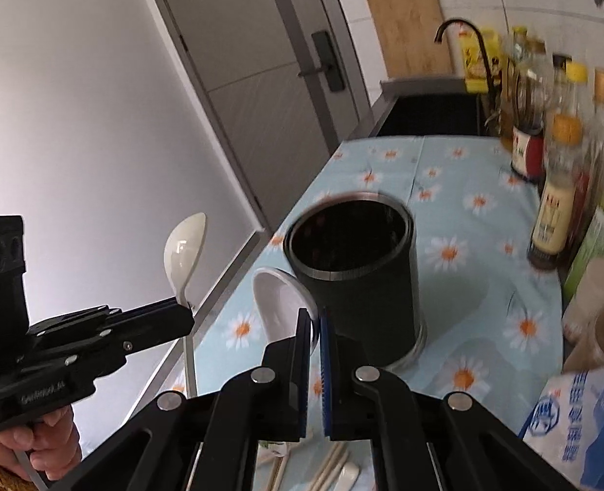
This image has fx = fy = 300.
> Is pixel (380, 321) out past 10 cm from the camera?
Yes.
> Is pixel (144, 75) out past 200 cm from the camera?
No.
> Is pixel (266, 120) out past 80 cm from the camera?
Yes.
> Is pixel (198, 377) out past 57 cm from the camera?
No.
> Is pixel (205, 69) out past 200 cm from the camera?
No.
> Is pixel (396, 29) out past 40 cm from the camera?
Yes.
